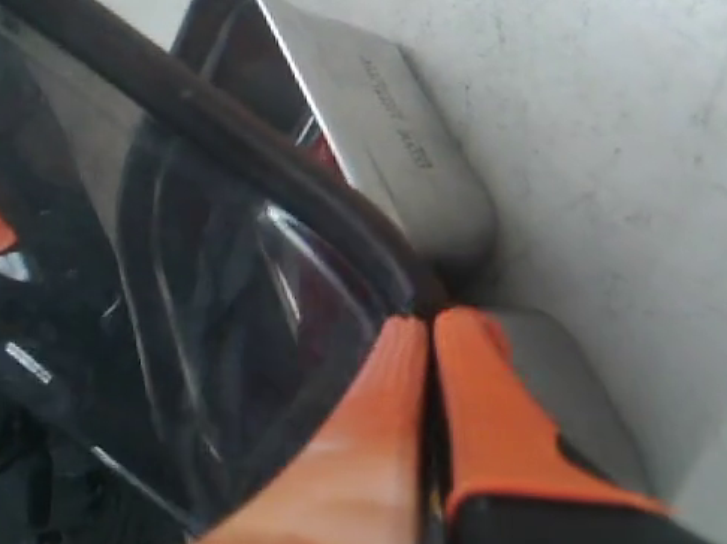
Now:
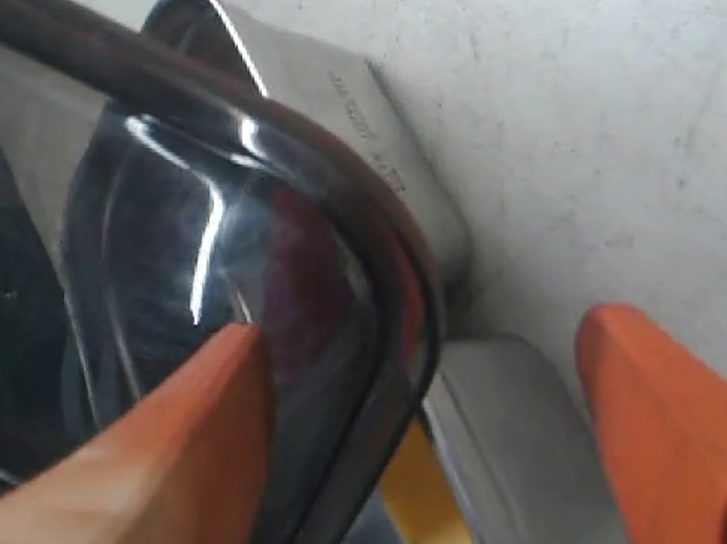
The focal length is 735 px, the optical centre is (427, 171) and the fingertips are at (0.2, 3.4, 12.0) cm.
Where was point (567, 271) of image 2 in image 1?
[589, 248]
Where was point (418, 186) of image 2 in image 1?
[445, 165]
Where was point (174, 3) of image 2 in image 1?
out of view
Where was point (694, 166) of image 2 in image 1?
[710, 143]
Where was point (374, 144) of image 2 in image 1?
[403, 123]
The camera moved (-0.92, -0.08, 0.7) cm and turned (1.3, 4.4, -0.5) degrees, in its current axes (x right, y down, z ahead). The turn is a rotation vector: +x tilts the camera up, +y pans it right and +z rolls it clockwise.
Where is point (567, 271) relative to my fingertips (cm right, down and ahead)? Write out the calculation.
Same point in image 1: (589, 248)
Lens distortion: small
Corrected for the turn = (589, 248) rotated by (-1.3, -4.4, 0.5) degrees = (530, 265)
Parallax in x = 530 - 567 = -37 px
Pixels from centre = 530 - 427 = 103 px
Depth = (focal length × move right - pixels from centre × move ahead) / parallax = (735 × (-0.92) - 103 × 0.7) / (-37) = (-676.2 - 72.1) / (-37) = -748.3 / (-37) = 20.2 cm
Right of the camera = (x - centre x) × depth / focal length = (567 - 427) × 20.2 / 735 = 3.8 cm
Down from the camera = (y - centre y) × depth / focal length = (271 - 171) × 20.2 / 735 = 2.7 cm
Offset = (right, down, depth) - fingertips = (3.8, 2.7, 20.2) - (0.2, 3.4, 12.0) = (3.6, -0.7, 8.2) cm
Between the fingers? no
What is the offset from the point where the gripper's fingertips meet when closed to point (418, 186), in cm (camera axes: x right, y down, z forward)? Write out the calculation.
Same point in image 1: (445, 165)
Lens distortion: small
Corrected for the turn = (445, 165) rotated by (-1.3, -4.4, 0.5) degrees = (388, 182)
Parallax in x = 388 - 418 = -30 px
Pixels from centre = 388 - 427 = -39 px
Depth = (focal length × move right - pixels from centre × move ahead) / parallax = (735 × (-0.92) - (-39) × 0.7) / (-30) = (-676.2 - (-27.3)) / (-30) = -648.9 / (-30) = 21.6 cm
Right of the camera = (x - centre x) × depth / focal length = (418 - 427) × 21.6 / 735 = -0.3 cm
Down from the camera = (y - centre y) × depth / focal length = (186 - 171) × 21.6 / 735 = 0.4 cm
Offset = (right, down, depth) - fingertips = (-0.3, 0.4, 21.6) - (0.2, 3.4, 12.0) = (-0.5, -3.0, 9.6) cm
Between the fingers? no
